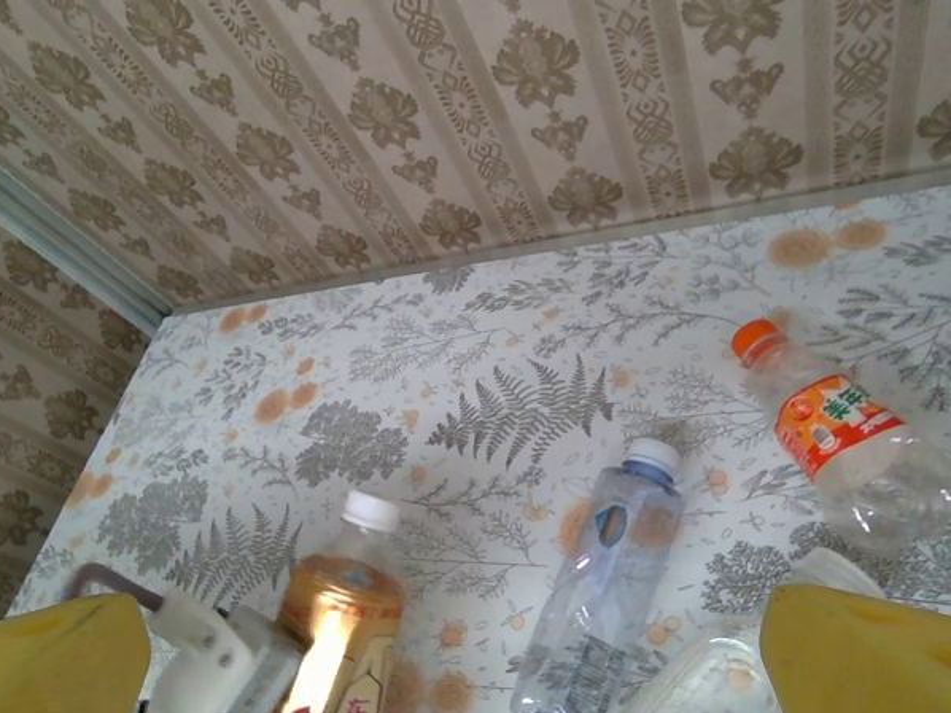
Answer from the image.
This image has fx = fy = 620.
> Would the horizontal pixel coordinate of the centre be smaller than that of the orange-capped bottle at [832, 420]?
yes
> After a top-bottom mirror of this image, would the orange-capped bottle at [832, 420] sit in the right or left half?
right
